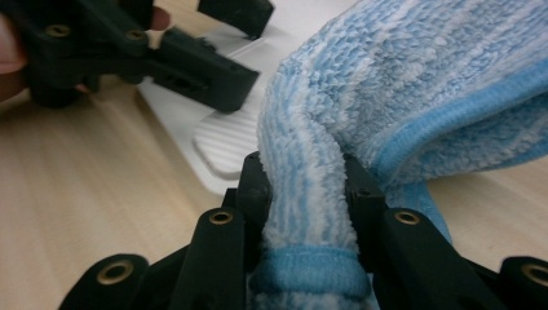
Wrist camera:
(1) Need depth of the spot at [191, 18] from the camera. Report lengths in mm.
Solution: Approx. 227 mm.
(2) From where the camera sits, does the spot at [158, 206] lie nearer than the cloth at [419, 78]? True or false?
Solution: False.
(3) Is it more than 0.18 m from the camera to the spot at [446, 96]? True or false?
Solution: False.
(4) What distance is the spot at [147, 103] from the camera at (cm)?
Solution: Approx. 17.5 cm.
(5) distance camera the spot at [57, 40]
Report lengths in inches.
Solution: Approx. 3.9 in.
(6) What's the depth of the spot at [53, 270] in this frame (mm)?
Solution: Approx. 123 mm.
